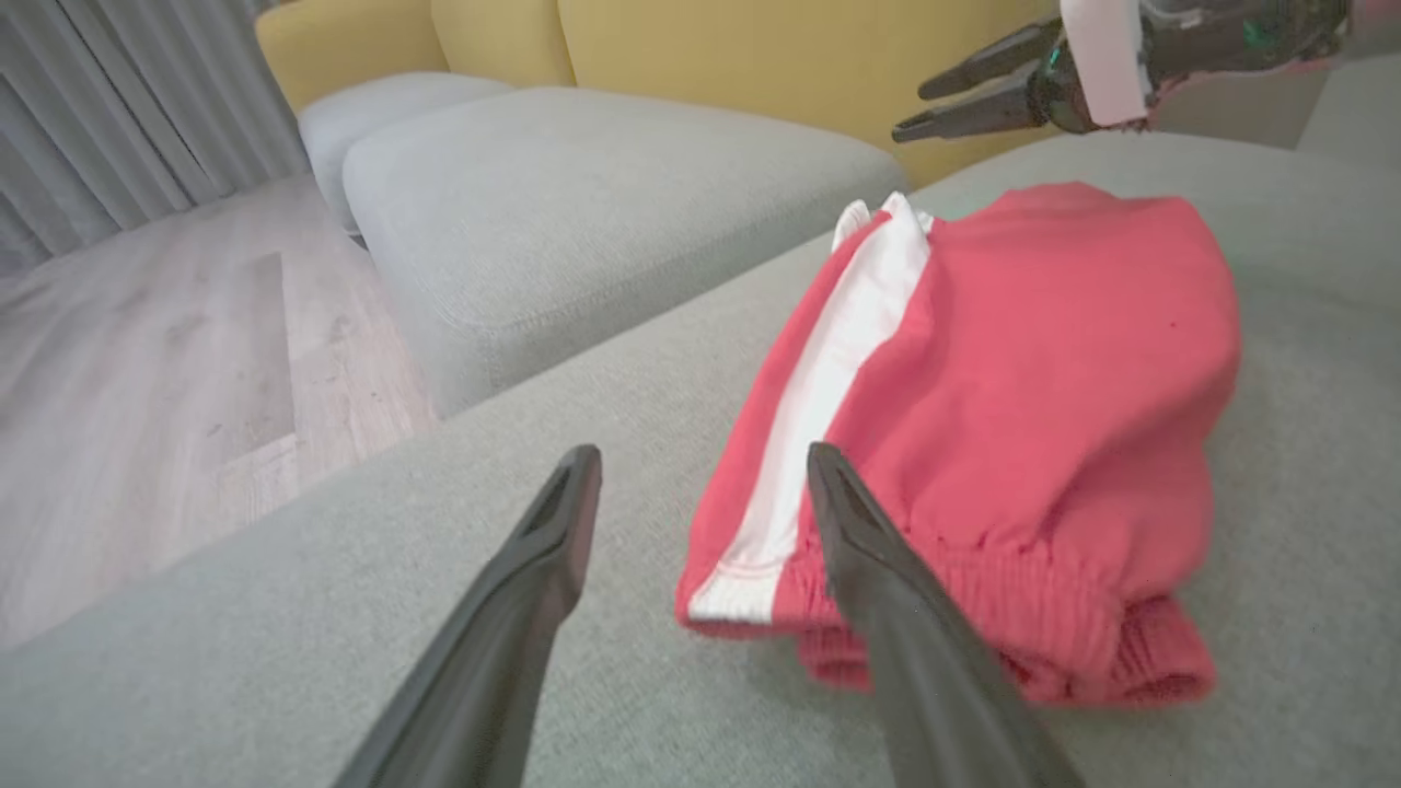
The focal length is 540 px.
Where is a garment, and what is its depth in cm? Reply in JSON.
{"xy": [1004, 354], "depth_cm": 19.7}
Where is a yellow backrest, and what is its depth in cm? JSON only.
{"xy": [810, 61], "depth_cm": 71.8}
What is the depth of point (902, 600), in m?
0.071
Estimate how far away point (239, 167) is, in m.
2.534
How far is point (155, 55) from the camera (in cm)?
218.1
